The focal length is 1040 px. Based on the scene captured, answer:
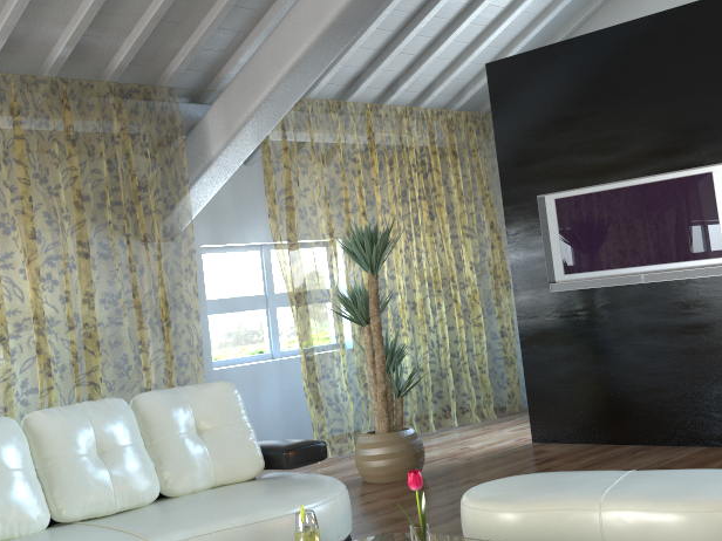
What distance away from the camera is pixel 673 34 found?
6201 millimetres

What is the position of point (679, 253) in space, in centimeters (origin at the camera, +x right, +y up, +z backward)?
(188, 10, -622)

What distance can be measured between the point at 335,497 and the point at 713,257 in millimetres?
3122

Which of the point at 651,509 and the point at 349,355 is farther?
the point at 349,355

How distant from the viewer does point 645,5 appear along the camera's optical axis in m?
8.12

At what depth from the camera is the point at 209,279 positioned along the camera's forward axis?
7.98 meters

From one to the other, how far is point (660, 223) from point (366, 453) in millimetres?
2232

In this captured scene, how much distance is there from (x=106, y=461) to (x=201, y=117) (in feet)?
11.7

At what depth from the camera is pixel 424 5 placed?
7.32 m

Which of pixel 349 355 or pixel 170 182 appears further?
pixel 349 355

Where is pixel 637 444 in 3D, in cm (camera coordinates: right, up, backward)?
(170, -107, -655)

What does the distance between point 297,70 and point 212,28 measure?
0.62 meters

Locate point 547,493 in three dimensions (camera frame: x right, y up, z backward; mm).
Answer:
(629, -750, -3584)

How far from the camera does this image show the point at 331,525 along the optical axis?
392cm

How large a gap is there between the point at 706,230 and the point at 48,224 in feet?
24.3

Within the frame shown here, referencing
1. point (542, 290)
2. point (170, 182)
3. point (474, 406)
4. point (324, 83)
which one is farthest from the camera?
point (474, 406)

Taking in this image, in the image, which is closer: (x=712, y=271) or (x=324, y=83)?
(x=712, y=271)

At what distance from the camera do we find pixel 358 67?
7.68 meters

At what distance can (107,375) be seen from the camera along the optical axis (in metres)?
11.1

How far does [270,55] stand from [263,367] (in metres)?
2.73

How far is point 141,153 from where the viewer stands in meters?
12.0

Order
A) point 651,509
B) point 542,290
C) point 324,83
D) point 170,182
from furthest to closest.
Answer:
point 170,182, point 324,83, point 542,290, point 651,509

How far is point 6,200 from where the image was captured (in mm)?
10583
